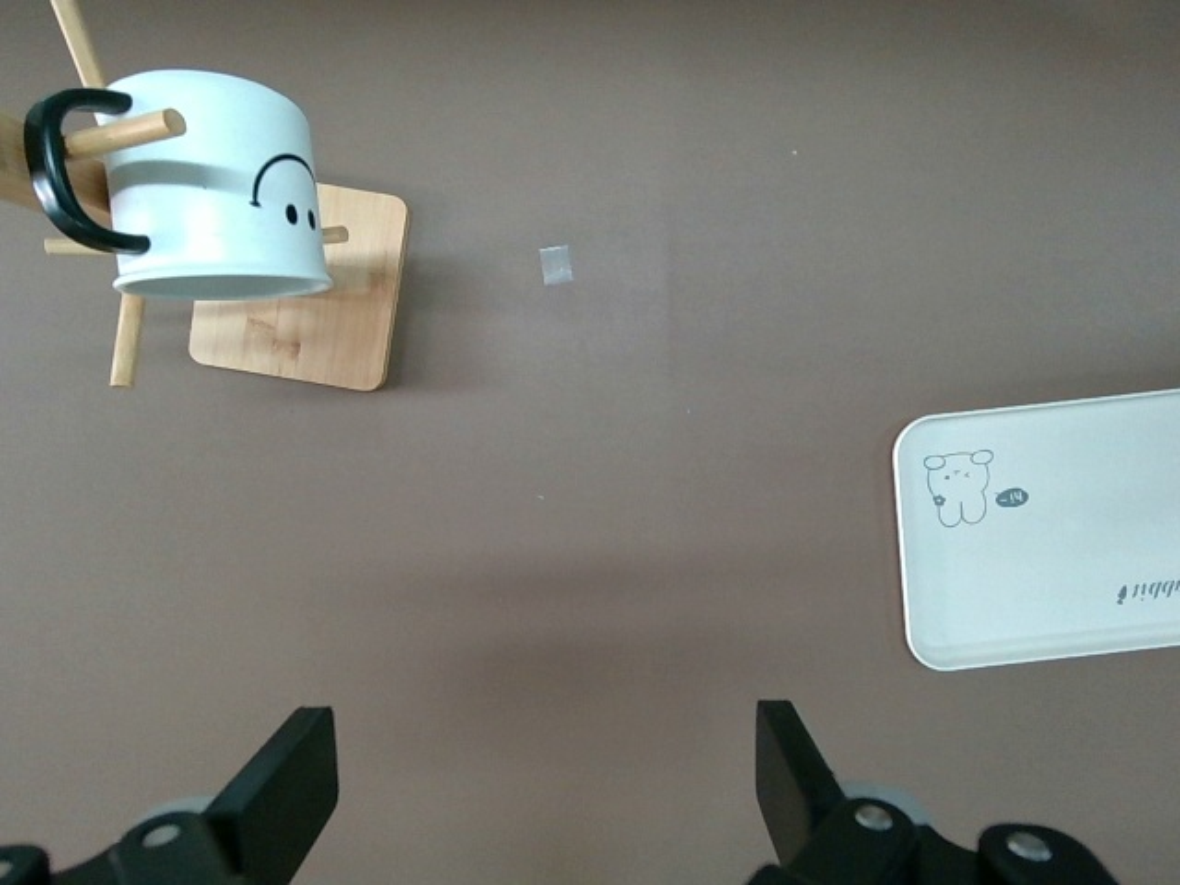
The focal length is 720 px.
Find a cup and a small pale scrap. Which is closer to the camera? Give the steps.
Cup: pixel (214, 207), depth ≈ 29.8 cm
Small pale scrap: pixel (555, 259), depth ≈ 58.8 cm
Compare the depths: 29.8 < 58.8
Closer: cup
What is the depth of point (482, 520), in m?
0.601
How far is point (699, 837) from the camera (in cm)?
62.0
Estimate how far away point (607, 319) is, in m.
0.591
